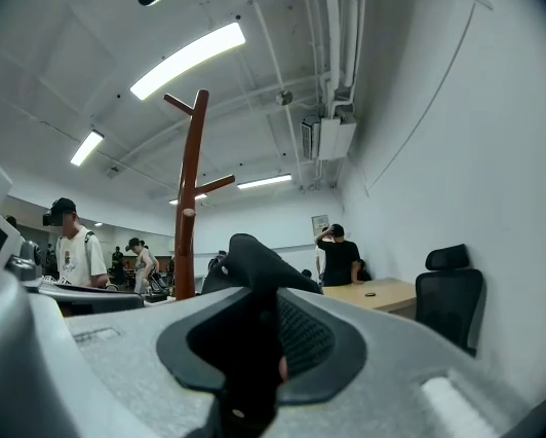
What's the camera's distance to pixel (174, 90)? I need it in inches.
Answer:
62.5 in.
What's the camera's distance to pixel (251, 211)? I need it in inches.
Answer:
184.5 in.
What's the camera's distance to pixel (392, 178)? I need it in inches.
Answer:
64.7 in.
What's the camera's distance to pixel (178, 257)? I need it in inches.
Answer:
8.4 in.
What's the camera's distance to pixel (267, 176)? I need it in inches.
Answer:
162.5 in.
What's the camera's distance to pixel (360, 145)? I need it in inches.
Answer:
91.9 in.
